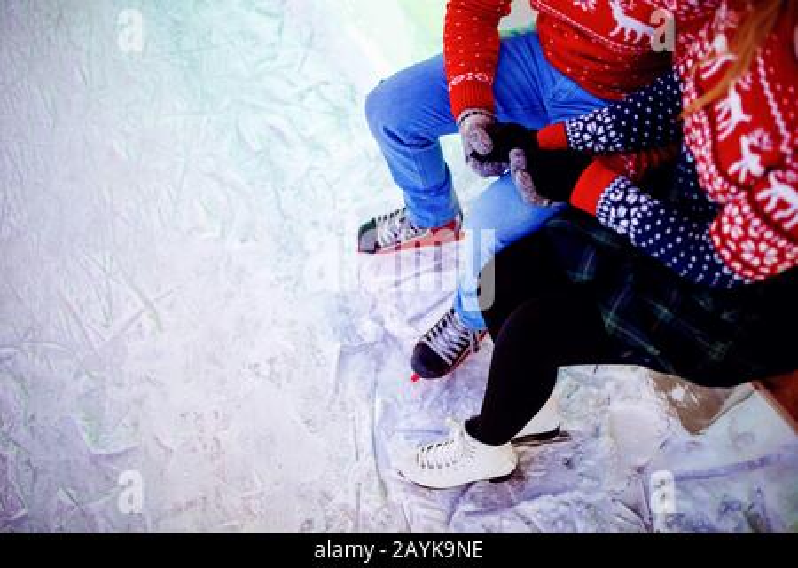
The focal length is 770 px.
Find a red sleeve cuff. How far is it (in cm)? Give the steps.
Position in the image: (593, 187)
Opposite edges: (578, 208), (605, 165)
Apparent span = sqrt((605 - 578)^2 + (208 - 165)^2) = 51 px
Actual span: about 9.2 cm
Depth = focal length * actual span / apparent span = 770 * 9.2 / 51 = 138.9 cm
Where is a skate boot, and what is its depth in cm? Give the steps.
Position in the image: (458, 462)
Opposite edges: (399, 465), (516, 457)
Apparent span = sqrt((516 - 399)^2 + (465 - 457)^2) = 117 px
Actual span: about 26.9 cm
Depth = focal length * actual span / apparent span = 770 * 26.9 / 117 = 177.0 cm
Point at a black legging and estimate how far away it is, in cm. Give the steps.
Position in the image: (534, 338)
Opposite edges: (508, 441), (547, 242)
Apparent span = sqrt((547 - 508)^2 + (441 - 242)^2) = 203 px
Actual span: about 38.3 cm
Depth = focal length * actual span / apparent span = 770 * 38.3 / 203 = 145.3 cm
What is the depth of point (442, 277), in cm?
217.2
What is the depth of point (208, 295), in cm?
222.5
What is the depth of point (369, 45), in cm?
260.3
